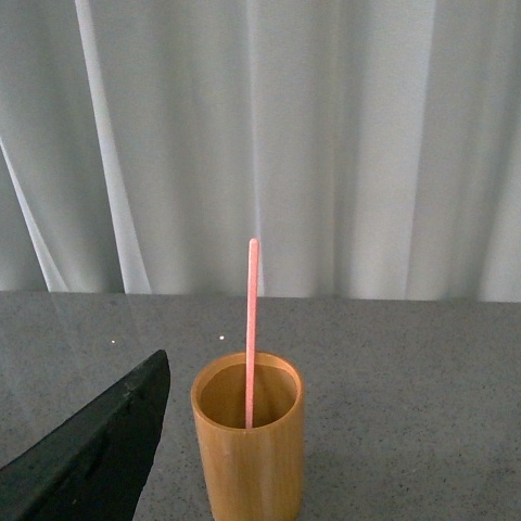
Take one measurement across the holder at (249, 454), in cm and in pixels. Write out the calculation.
Actual size ≈ 7.5 cm
Opposite edges: (198, 436), (303, 436)
Size in pixels = 303 - 198 = 105 px
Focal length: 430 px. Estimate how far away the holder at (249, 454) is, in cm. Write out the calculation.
Depth = focal length · actual size / size in pixels = 430 · 7.5 / 105 = 30.7 cm
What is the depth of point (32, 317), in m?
0.604
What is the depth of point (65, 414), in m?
0.457
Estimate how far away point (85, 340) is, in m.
0.562
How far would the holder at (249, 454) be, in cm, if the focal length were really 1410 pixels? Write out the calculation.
Depth = focal length · actual size / size in pixels = 1410 · 7.5 / 105 = 100.7 cm
